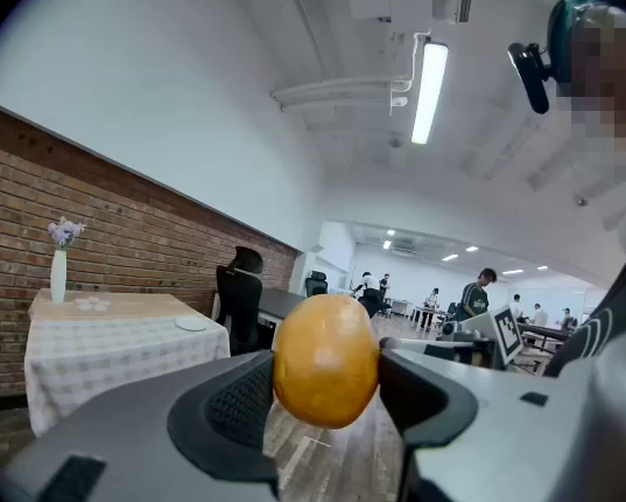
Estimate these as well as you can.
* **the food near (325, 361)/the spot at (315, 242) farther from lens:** The spot at (315, 242).
